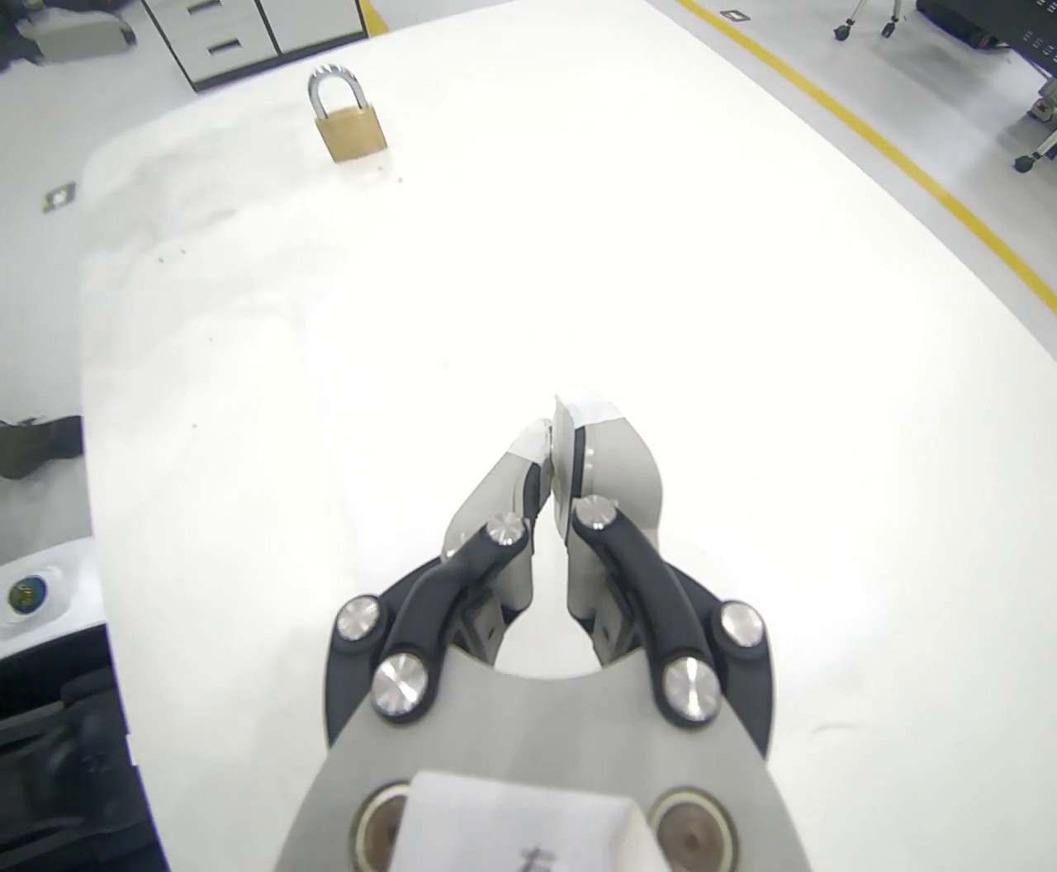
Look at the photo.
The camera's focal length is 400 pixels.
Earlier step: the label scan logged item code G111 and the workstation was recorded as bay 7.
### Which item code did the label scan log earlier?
The label scan logged item code G111.

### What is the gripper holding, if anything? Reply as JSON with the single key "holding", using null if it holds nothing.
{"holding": null}

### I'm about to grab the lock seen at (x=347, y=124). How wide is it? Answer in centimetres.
4.3 centimeters

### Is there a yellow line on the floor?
Yes, there is.

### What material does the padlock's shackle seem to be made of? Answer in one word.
Metal

